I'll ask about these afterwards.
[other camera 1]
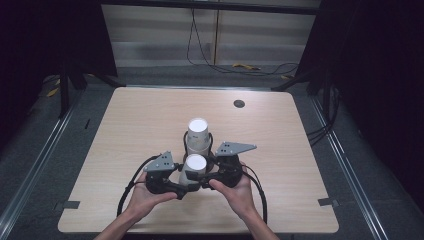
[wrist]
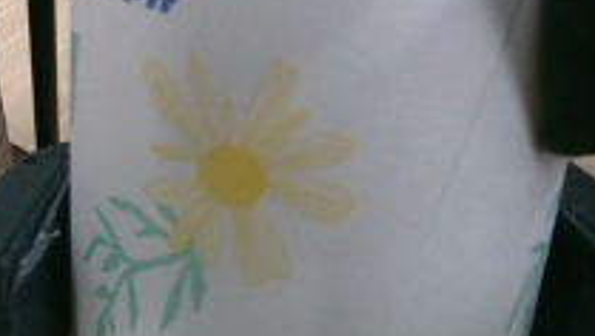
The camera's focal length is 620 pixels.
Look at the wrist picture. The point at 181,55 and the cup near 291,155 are 1.2 cm apart.
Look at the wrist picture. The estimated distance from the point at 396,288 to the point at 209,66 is 2.4 cm.
